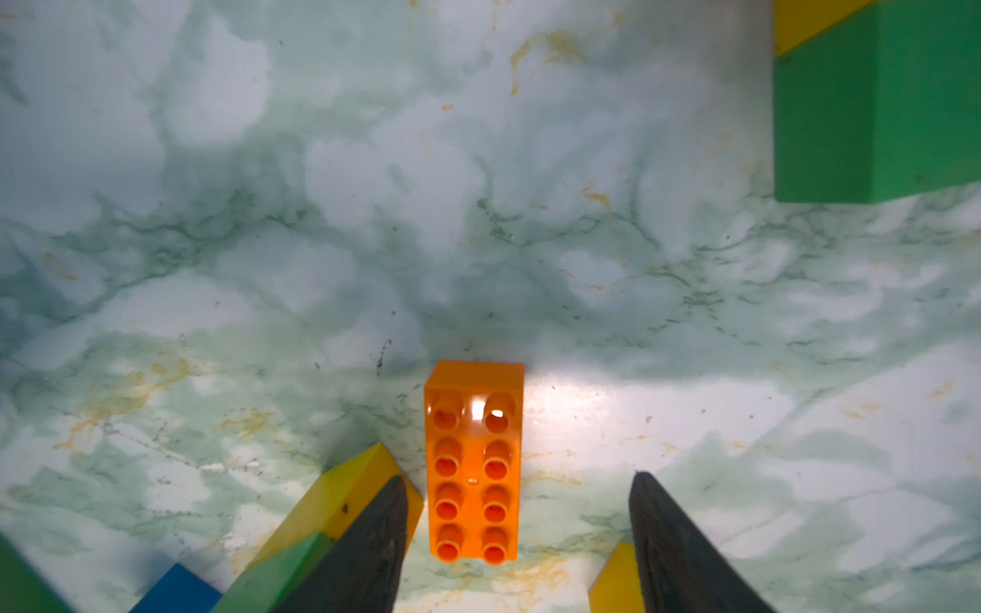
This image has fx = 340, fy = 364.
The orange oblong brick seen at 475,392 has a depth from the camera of 10.6 centimeters.
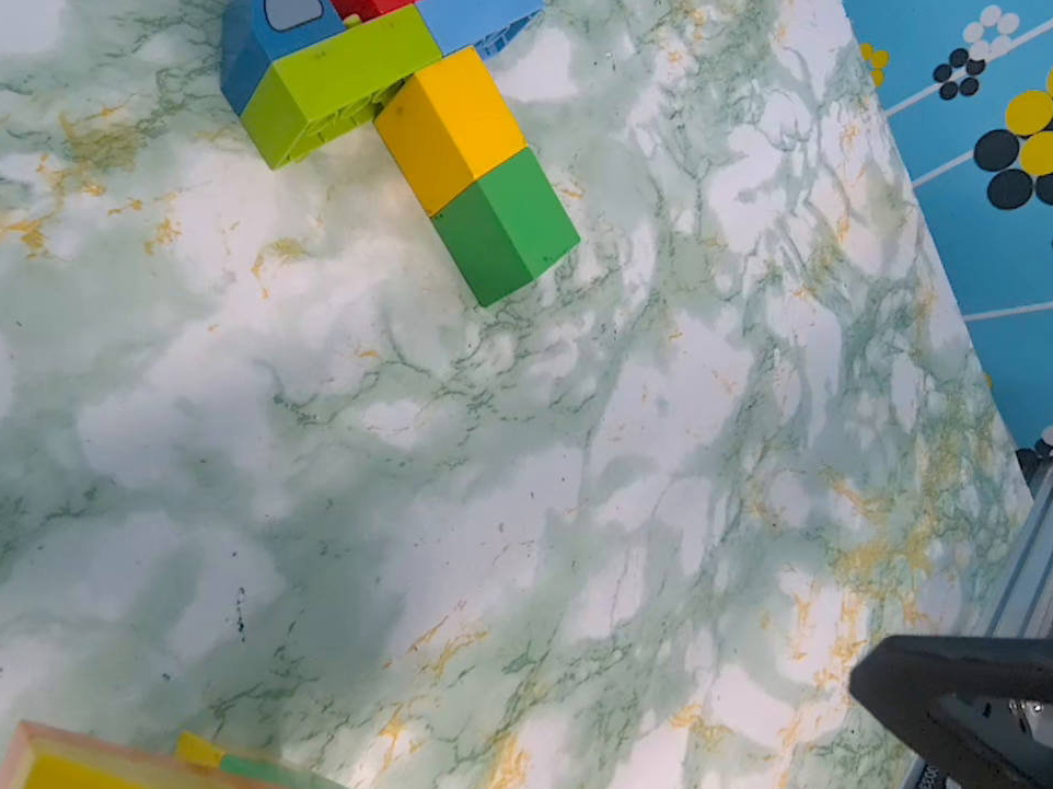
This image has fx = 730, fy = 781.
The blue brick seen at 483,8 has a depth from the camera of 26.8 centimeters.
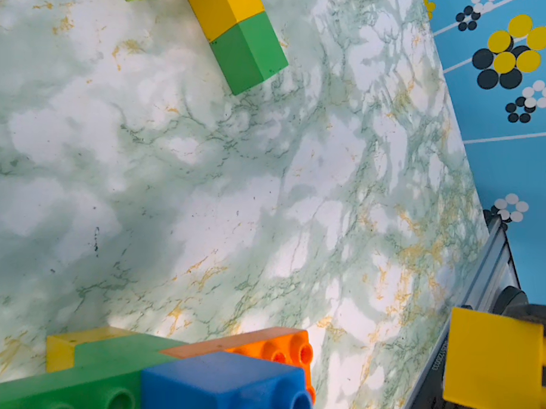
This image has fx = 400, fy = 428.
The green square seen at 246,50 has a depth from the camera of 26.5 centimeters.
